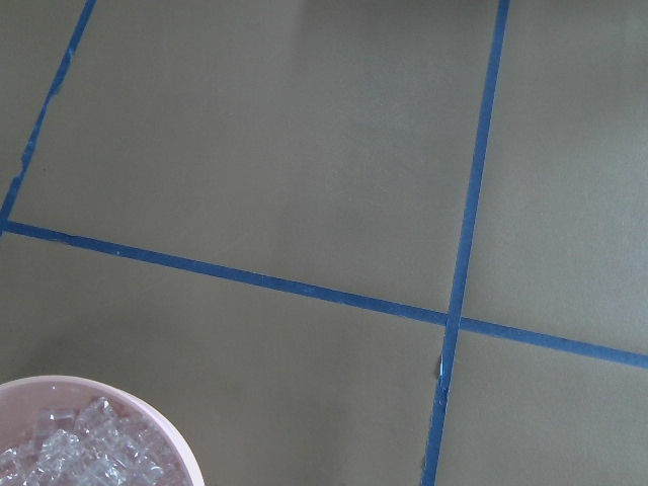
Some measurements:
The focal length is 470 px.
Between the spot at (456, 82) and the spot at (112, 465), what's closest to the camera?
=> The spot at (112, 465)
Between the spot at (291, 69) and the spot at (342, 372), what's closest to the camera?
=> The spot at (342, 372)
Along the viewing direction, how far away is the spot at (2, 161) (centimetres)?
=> Approximately 42.9 cm
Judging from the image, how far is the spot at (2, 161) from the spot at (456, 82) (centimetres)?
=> Approximately 42.3 cm
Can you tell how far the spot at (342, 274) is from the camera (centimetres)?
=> Approximately 39.2 cm
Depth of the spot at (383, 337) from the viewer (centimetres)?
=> Approximately 37.9 cm
